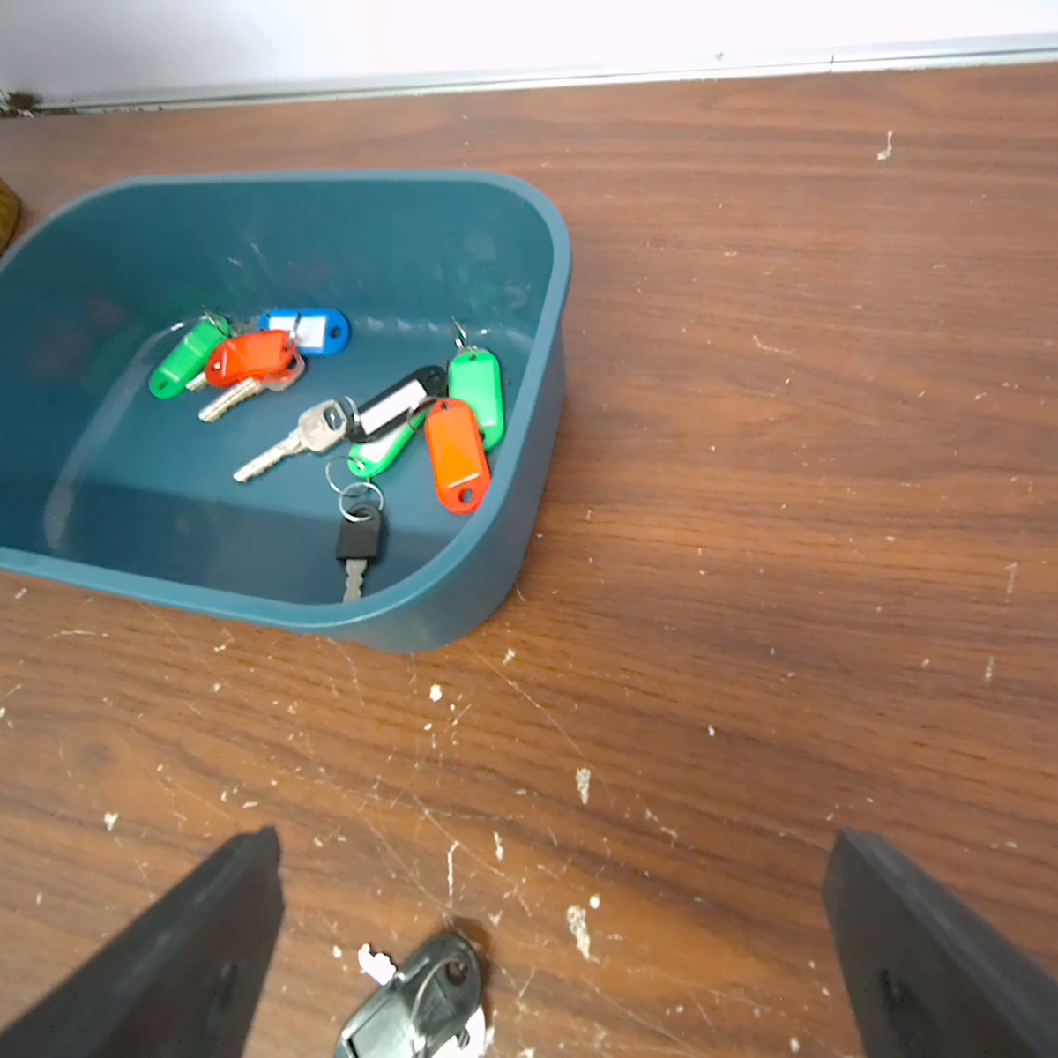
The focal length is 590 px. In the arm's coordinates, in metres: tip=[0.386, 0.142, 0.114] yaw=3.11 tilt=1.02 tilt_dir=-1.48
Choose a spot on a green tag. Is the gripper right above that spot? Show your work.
Green tag: at (477, 376)
Spot straight below the gripper: (588, 890)
Offset right in the picture ≈ -0.038 m
Offset up in the picture ≈ 0.181 m
Picture right, in the arm's axes = (cos(yaw), sin(yaw)) = (cos(3.11), sin(3.11)) = (-1.000, 0.032)
Picture up, in the arm's axes = (-sin(yaw), cos(yaw)) = (-0.032, -1.000)
Move = offset right × picture right + offset up × picture up = -0.038 × (-1.000, 0.032) + 0.181 × (-0.032, -1.000) = (0.032, -0.182) m
New position = tip + move = (0.386, 0.142) + (0.032, -0.182) = (0.418, -0.040) m
Distance to move = √(0.032² + (-0.182)²) = 0.185 m
Lined up (within 0.02 m)? 0.185 ≥ 0.02, so no
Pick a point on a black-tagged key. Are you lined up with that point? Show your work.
Black-tagged key: at (389, 409)
Spot straight below the gripper: (588, 890)
Offset right in the picture ≈ -0.076 m
Offset up in the picture ≈ 0.169 m
Picture right, in the arm's axes = (cos(yaw), sin(yaw)) = (cos(3.11), sin(3.11)) = (-1.000, 0.032)
Picture up, in the arm's axes = (-sin(yaw), cos(yaw)) = (-0.032, -1.000)
Move = offset right × picture right + offset up × picture up = -0.076 × (-1.000, 0.032) + 0.169 × (-0.032, -1.000) = (0.071, -0.171) m
New position = tip + move = (0.386, 0.142) + (0.071, -0.171) = (0.457, -0.029) m
Distance to move = √(0.071² + (-0.171)²) = 0.185 m
Lined up (within 0.02 m)? 0.185 ≥ 0.02, so no
